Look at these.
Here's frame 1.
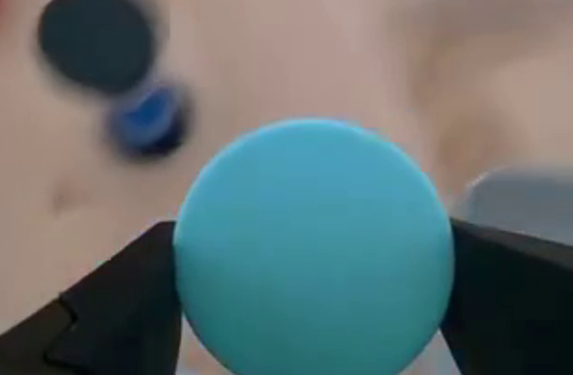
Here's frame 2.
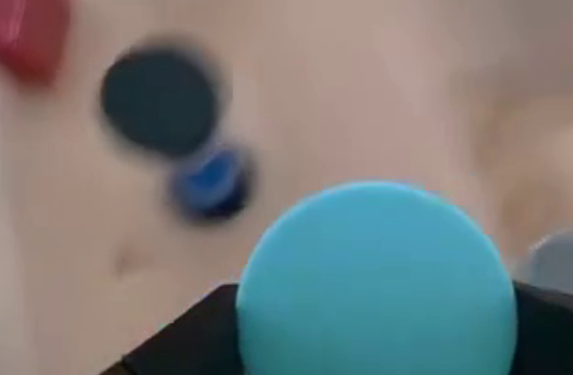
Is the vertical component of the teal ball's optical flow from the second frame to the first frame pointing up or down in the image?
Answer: Up.
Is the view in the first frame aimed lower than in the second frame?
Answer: Yes.
